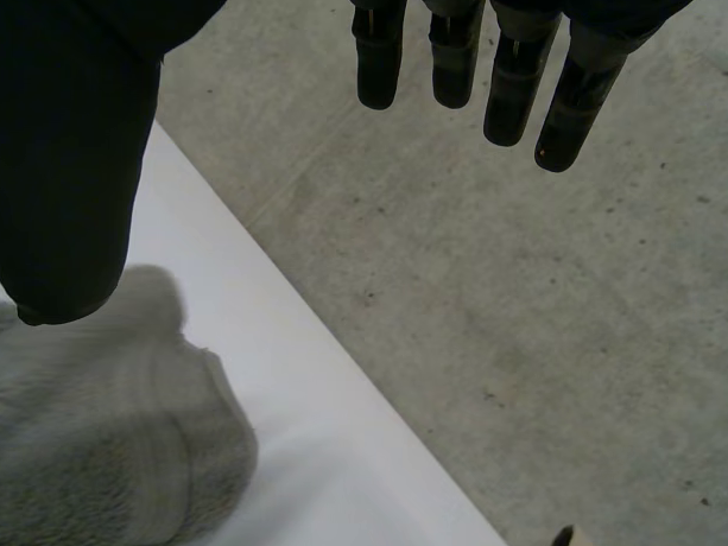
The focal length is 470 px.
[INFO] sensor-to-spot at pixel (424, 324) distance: 62.1 cm
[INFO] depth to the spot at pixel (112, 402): 26.5 cm
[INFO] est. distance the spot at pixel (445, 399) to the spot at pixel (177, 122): 59.8 cm
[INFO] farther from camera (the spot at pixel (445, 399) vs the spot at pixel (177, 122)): The spot at pixel (177, 122)
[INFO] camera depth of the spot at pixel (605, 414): 55.2 cm
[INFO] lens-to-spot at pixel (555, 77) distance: 58.7 cm
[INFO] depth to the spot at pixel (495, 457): 58.6 cm
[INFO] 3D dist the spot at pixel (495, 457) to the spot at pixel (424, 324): 18.8 cm
